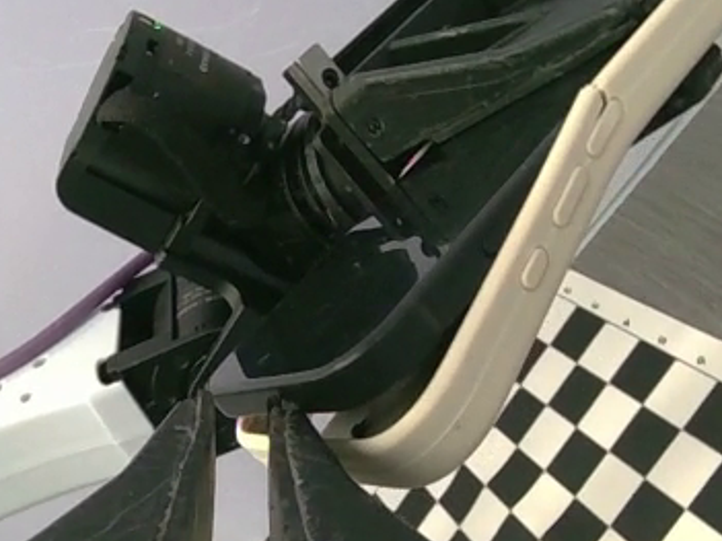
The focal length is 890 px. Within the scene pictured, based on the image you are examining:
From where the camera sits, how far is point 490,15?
0.816 ft

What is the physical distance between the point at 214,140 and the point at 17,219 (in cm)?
43.1

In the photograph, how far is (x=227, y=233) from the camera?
0.32 meters

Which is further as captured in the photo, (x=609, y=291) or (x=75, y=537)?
(x=609, y=291)

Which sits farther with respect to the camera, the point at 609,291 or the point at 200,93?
the point at 609,291

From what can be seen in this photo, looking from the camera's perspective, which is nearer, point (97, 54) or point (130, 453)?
point (130, 453)

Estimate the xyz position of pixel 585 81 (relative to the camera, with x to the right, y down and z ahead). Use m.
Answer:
(0.041, -0.035, 0.175)

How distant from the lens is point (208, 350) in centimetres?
32.4

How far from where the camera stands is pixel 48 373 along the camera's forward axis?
34.2cm

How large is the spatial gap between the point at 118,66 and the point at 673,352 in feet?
1.45

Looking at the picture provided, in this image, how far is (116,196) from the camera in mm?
302

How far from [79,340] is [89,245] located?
14.11 inches

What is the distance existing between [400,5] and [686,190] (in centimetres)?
47.0

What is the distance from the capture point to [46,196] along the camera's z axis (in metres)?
0.67

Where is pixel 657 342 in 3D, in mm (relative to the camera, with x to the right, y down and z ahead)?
(195, 49, 617)

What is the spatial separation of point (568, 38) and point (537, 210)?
2.06 inches

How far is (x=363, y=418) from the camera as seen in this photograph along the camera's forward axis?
14.5 centimetres

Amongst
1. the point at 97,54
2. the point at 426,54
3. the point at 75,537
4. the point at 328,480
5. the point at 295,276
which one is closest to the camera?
the point at 75,537

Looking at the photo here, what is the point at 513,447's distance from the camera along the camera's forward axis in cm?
66.5

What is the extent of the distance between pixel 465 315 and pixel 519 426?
557 millimetres

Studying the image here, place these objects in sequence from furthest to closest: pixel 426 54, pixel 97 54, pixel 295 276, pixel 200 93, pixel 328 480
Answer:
1. pixel 97 54
2. pixel 295 276
3. pixel 200 93
4. pixel 426 54
5. pixel 328 480

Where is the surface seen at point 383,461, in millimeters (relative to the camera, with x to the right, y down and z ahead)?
(3, 29, 135)

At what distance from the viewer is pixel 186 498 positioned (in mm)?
104
